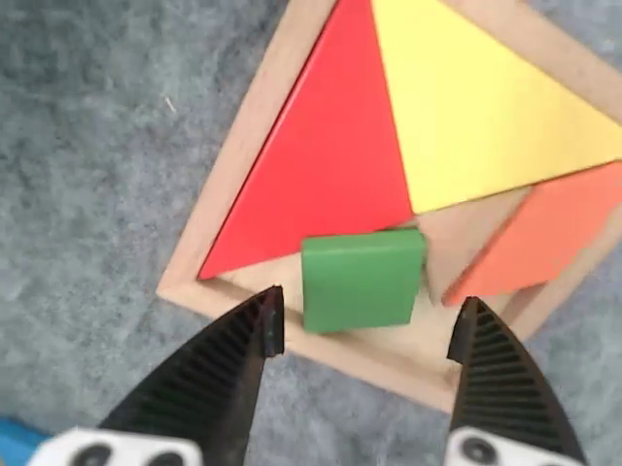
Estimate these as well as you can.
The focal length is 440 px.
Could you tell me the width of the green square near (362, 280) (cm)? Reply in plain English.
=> The span of the green square near (362, 280) from edge to edge is 3.7 cm.
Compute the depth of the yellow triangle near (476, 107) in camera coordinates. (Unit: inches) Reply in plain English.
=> The distance between the lens and the yellow triangle near (476, 107) is 4.7 in.
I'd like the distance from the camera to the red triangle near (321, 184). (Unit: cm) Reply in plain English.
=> Along the camera's viewing axis, the red triangle near (321, 184) is 12.8 cm out.
